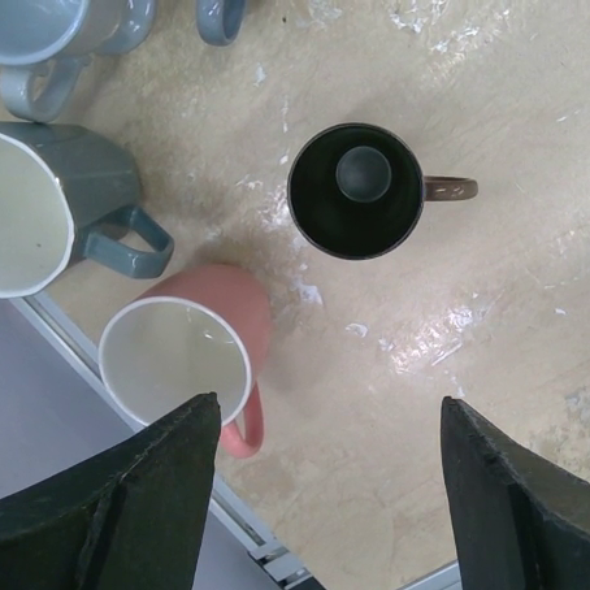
Question: If the image is revealed gradually from the bottom up, which of the black mug at (360, 191) or the pink mug at (183, 345) appears last?
Answer: the black mug

Question: If I drag the black mug at (360, 191) straight away from the pink mug at (183, 345), which way does it move in the image, right or left?
Answer: right

Question: To carry something from the grey-green mug at (20, 191) over to the pink mug at (183, 345), which direction in the camera image does the arm travel, right or left?
Answer: right

Question: Would a person facing the camera see the black mug at (360, 191) to the left of the grey-green mug at (20, 191)?
Answer: yes

